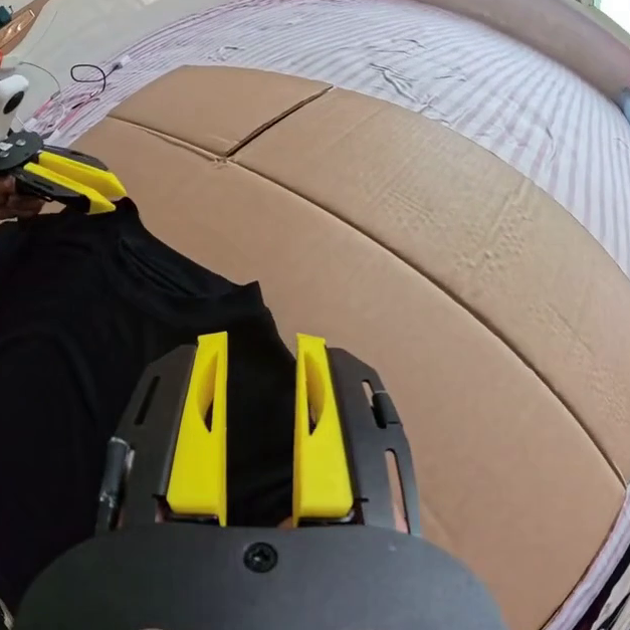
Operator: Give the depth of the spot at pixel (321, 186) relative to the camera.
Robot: 29.2 cm
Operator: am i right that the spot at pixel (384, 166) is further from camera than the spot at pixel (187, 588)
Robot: yes
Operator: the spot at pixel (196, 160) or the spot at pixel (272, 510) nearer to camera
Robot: the spot at pixel (272, 510)
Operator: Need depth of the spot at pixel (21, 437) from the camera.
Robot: 17.3 cm
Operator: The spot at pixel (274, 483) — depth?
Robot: 17.4 cm
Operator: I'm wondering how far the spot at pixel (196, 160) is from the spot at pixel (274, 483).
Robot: 38.1 cm
